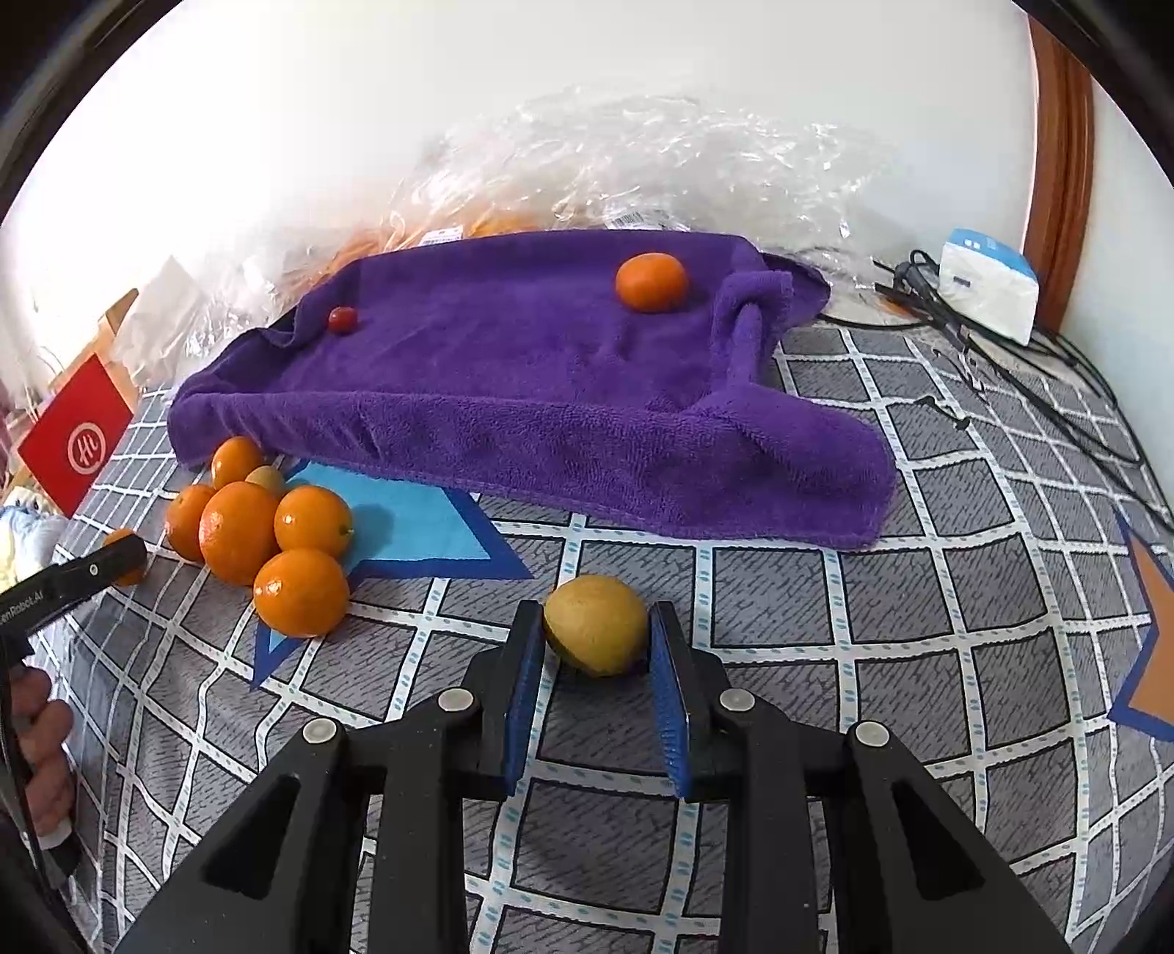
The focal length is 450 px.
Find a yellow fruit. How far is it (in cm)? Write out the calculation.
Pixel: (596, 621)
Edges: (545, 625), (647, 625)
Apparent span = 647 − 545 = 102 px
True span ≈ 2.6 cm
Distance = focal length × true span ÷ apparent span = 450 × 2.6 ÷ 102 = 11.5 cm
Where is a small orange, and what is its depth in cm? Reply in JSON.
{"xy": [299, 591], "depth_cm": 11.9}
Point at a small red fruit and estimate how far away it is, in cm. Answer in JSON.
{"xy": [344, 319], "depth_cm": 27.3}
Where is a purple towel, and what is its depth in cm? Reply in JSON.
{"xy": [495, 365], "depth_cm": 21.7}
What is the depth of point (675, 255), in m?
0.256
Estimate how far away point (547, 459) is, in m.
0.145
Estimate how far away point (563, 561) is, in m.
0.144
